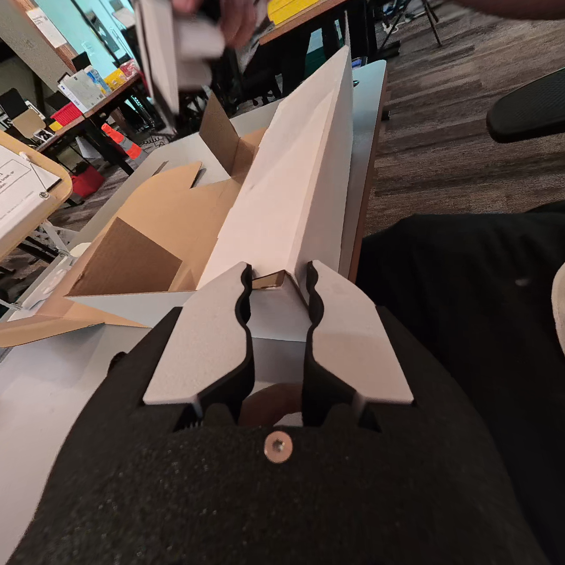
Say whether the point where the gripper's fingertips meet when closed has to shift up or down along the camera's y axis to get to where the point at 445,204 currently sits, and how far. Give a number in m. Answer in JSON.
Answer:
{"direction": "up", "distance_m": 0.327}

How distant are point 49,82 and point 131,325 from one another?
7.668 m

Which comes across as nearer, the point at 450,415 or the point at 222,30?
the point at 450,415

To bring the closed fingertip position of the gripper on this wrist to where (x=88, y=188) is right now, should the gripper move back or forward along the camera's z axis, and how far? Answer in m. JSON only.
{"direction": "forward", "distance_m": 3.417}

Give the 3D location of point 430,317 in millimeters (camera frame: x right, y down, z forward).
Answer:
(171, 40, 273)

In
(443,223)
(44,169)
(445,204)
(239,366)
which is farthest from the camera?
(445,204)

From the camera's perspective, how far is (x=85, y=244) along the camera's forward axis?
0.574 meters

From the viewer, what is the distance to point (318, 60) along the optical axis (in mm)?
1804

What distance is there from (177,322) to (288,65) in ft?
7.195

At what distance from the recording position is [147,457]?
0.047 m

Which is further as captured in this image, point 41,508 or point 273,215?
point 273,215

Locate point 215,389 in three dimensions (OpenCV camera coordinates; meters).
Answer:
(-0.018, 0.029, 0.064)

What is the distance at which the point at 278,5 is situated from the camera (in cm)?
126.3

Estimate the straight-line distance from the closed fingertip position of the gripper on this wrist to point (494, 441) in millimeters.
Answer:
233

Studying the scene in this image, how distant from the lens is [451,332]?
25.2 cm

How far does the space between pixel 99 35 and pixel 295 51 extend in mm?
4639

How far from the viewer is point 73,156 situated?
4207 mm

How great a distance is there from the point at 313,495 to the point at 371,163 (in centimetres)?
35.9

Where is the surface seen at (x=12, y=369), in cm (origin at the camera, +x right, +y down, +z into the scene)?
(-43.9, 14.2, 38.6)

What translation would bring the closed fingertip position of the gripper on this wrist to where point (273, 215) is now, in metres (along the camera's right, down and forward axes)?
(-0.005, -0.037, 0.023)

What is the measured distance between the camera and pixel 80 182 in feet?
11.457

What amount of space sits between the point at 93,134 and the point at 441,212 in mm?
3083

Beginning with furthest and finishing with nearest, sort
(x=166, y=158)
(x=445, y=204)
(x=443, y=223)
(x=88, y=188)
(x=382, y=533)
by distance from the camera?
(x=88, y=188) → (x=445, y=204) → (x=166, y=158) → (x=443, y=223) → (x=382, y=533)

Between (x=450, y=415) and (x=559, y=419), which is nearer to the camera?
(x=450, y=415)

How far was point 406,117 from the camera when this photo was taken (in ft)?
4.915

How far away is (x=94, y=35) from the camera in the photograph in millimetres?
4021

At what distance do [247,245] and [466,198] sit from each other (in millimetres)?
1208
